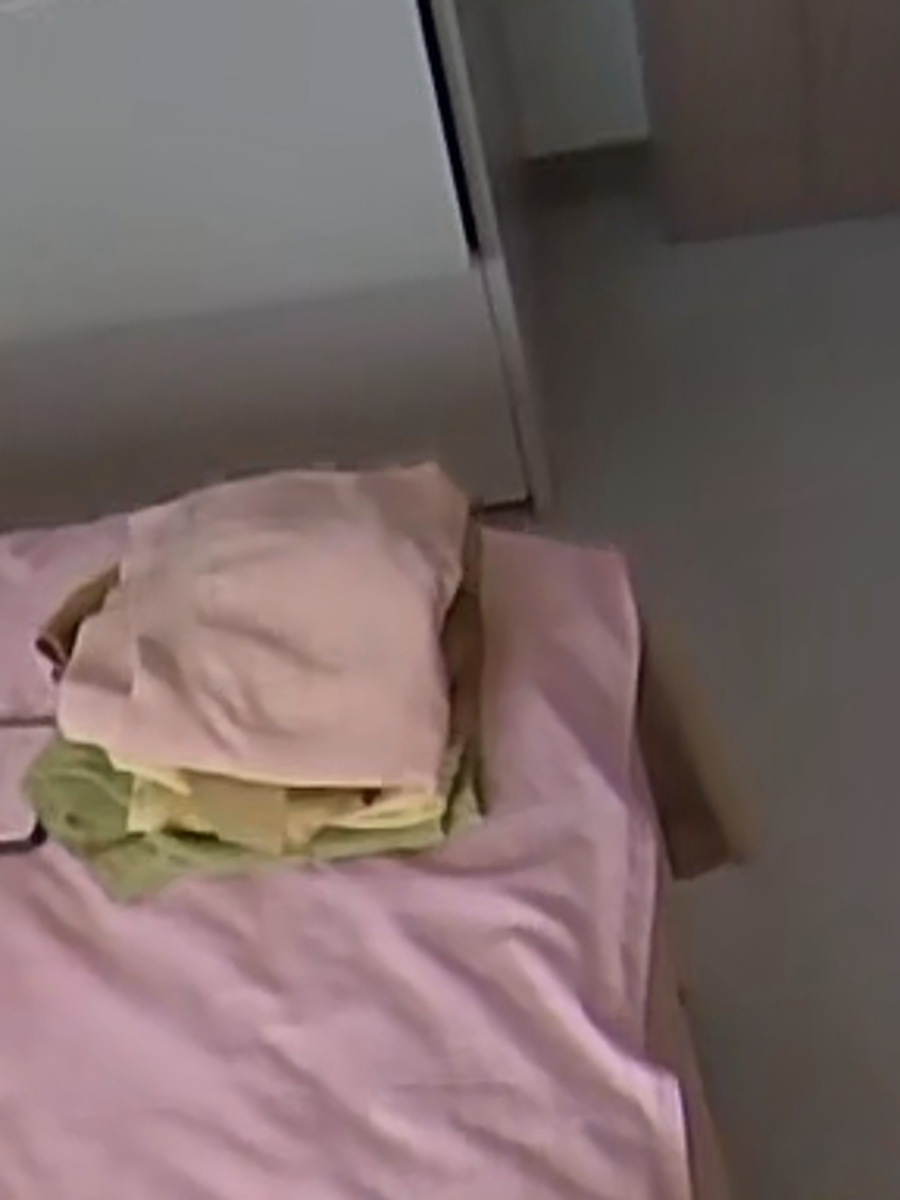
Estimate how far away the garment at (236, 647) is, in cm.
81.5
